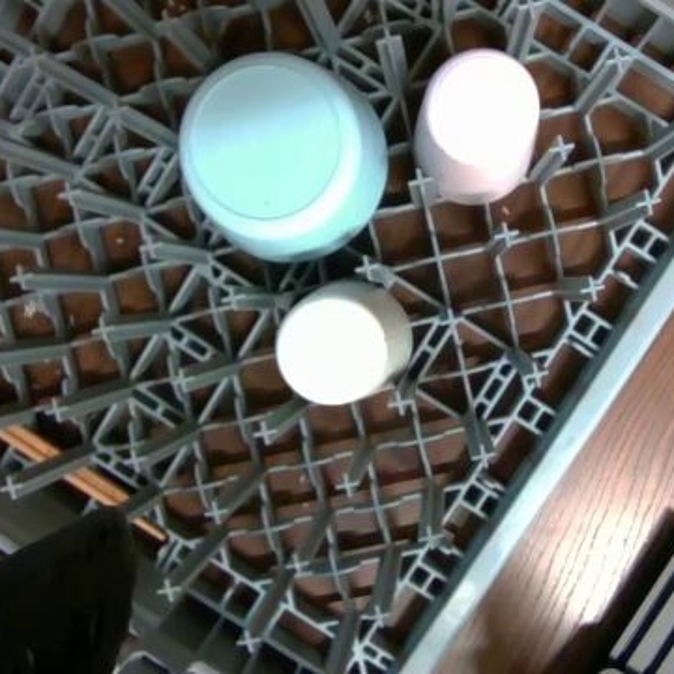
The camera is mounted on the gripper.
Query: Given the gripper's current pointing direction, how far ahead of the fingertips is the light-blue bowl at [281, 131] (centimetres)? Number only.
Result: 26.1
Query: How far should the hand move laterally to line up with the light-blue bowl (centimetres)?
Result: left by 7.6
Query: Determine the vertical component, in the gripper camera image, of the light-blue bowl's offset from the gripper's pointing line. (in centimetres)
Result: up by 3.5
